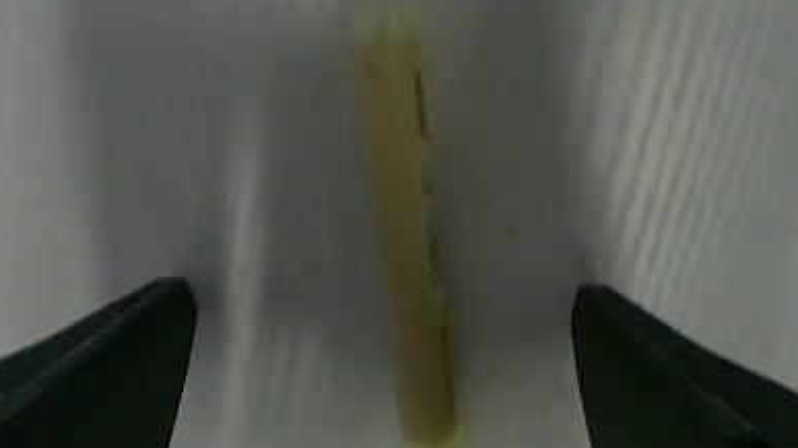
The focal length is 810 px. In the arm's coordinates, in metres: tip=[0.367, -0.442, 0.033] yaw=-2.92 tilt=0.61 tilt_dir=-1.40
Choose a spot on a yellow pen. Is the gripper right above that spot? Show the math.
Yellow pen: pixel (405, 254)
Going straight down, the gripper lands at: (382, 299)
Offset right in the image ~ 0.004 m
Offset up in the image ~ 0.008 m
Image right, in the arm's axes = (cos(yaw), sin(yaw)) = (cos(-2.92), sin(-2.92)) = (-0.976, -0.220)
Image up, in the arm's axes = (-sin(yaw), cos(yaw)) = (0.220, -0.976)
Move = offset right * image right + offset up * image up = 0.004 * (-0.976, -0.220) + 0.008 * (0.220, -0.976) = (-0.002, -0.009) m
Goal = tip + move = (0.367, -0.442) + (-0.002, -0.009) = (0.365, -0.451) m
Distance to move = sqrt((-0.002)**2 + (-0.009)**2) = 0.009 m
Lined up (within 0.02 m)? 0.009 < 0.02, so yes
